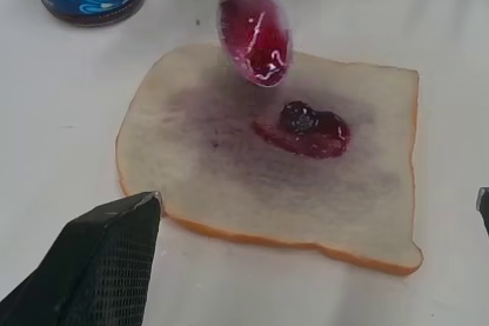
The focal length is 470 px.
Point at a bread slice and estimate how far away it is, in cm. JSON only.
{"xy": [273, 163], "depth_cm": 20.2}
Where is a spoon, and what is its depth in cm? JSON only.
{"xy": [250, 31], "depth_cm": 18.1}
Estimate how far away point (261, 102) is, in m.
0.220
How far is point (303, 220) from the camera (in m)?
0.190
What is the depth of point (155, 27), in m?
0.263
